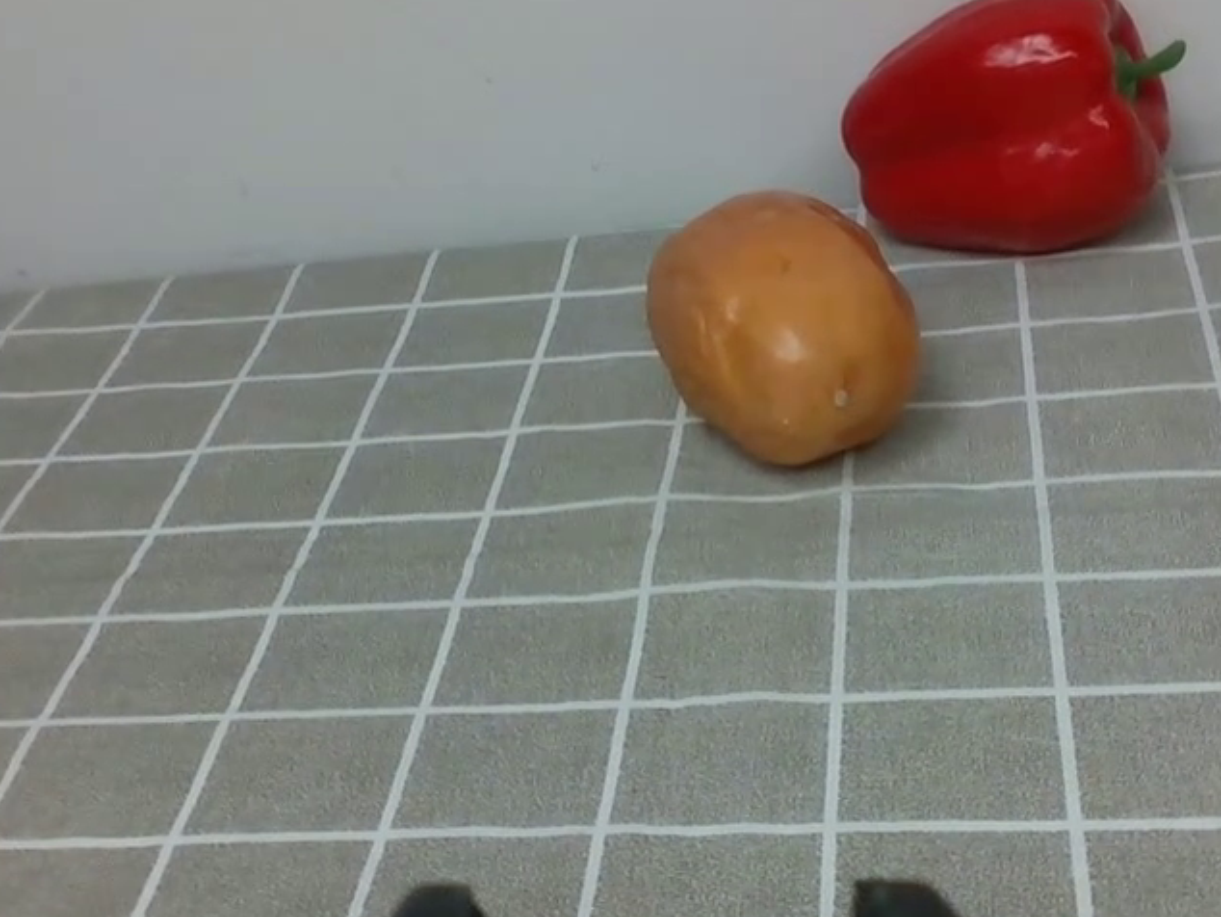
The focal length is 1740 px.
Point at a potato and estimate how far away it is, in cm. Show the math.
Location: (780, 309)
Opposite edges: (676, 387), (891, 270)
Apparent span = √((891 - 676)² + (387 - 270)²) = 245 px
True span ≈ 6.0 cm
Distance = focal length · true span / apparent span = 1740 · 6.0 / 245 = 42.6 cm
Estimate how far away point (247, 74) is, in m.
0.56
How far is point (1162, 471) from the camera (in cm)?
41.8
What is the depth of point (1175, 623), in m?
0.37
